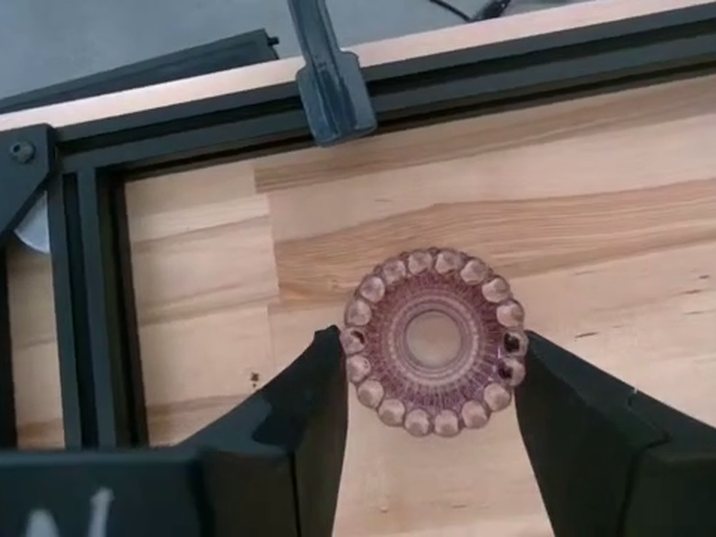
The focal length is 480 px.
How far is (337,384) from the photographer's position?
83 mm

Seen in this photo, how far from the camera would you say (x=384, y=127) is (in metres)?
0.195

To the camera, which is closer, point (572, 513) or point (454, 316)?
point (572, 513)

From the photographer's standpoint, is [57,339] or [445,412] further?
[57,339]

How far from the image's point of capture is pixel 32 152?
0.191m

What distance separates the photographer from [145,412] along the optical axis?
19.5cm

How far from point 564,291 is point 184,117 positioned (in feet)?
0.528

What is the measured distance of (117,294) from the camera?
7.66 inches

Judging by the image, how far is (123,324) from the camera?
0.194 m

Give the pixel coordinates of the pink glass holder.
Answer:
(433, 339)

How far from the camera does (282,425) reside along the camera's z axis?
0.210 feet

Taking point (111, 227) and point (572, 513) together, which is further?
point (111, 227)

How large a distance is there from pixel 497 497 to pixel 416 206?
114mm

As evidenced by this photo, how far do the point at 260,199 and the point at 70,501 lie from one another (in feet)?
0.559

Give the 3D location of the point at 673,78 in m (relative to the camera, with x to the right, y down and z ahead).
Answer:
(0.126, -0.076, 0.183)

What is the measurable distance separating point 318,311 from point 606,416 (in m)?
0.137

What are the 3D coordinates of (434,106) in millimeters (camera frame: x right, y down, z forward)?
(30, -63, 186)

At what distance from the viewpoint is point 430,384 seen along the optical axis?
0.317 ft
